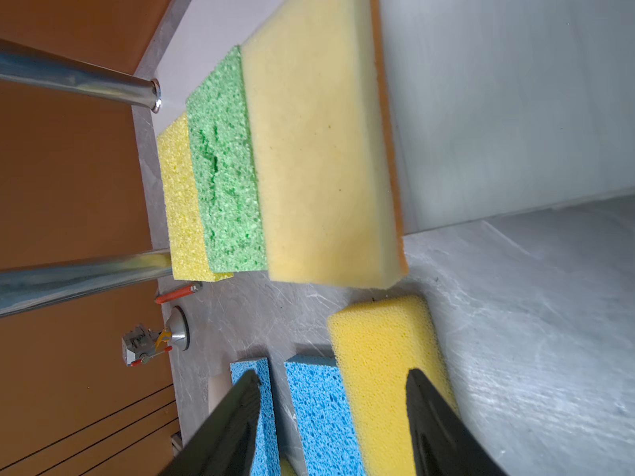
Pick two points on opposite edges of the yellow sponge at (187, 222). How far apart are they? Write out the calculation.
True size ≈ 12.6 cm
Endpoints: (162, 132), (204, 280)
Size in the image = √((204 - 162)² + (280 - 132)²) = 154 px
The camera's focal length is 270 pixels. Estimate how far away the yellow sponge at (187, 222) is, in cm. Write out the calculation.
Depth = focal length · true size / size in the image = 270 · 12.6 / 154 = 22.1 cm
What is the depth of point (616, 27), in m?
0.07
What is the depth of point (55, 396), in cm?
46.9
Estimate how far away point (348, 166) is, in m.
0.10
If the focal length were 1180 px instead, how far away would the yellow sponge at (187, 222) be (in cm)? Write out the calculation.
Depth = focal length · true size / size in the image = 1180 · 12.6 / 154 = 96.5 cm
